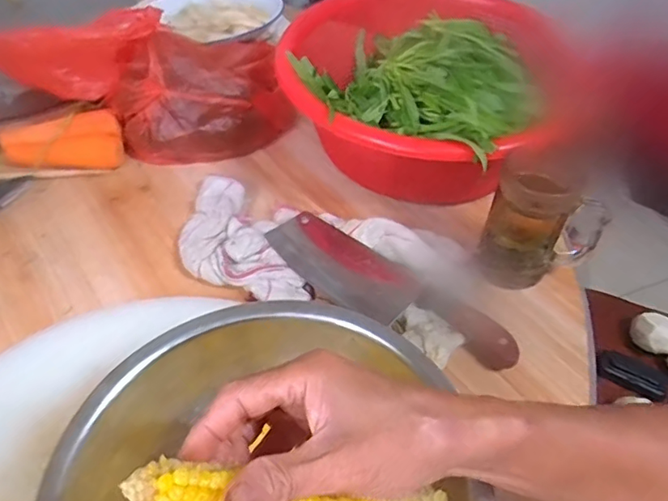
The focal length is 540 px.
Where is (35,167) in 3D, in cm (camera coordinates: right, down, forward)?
(-38.0, -10.4, 70.7)

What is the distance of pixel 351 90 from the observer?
642 mm

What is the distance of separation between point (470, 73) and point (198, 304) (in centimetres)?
36.4

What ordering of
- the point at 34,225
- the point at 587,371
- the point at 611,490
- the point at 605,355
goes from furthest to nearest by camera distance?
1. the point at 605,355
2. the point at 34,225
3. the point at 587,371
4. the point at 611,490

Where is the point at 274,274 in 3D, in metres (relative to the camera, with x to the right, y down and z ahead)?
(-0.060, 0.026, 0.565)

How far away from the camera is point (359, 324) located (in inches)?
16.74

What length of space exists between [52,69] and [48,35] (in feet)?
0.129

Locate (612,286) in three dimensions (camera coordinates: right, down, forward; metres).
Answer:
(0.880, 0.117, 1.675)

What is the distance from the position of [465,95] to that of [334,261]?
216 millimetres

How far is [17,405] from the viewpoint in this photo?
45.5cm

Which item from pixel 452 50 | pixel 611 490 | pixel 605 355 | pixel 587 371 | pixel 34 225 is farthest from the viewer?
pixel 605 355

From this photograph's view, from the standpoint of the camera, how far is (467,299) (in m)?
0.554

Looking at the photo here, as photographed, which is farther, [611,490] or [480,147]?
[480,147]

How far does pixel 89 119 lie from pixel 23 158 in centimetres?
9.8

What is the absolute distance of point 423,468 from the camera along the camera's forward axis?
263 mm

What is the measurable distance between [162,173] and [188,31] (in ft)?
0.981

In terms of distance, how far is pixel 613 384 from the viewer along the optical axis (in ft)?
2.729

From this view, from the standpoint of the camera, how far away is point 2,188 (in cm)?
68.9

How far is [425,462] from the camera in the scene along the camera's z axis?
0.264m

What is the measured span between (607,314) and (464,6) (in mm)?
552

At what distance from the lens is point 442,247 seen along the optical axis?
586 millimetres

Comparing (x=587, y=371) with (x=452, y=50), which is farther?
(x=452, y=50)
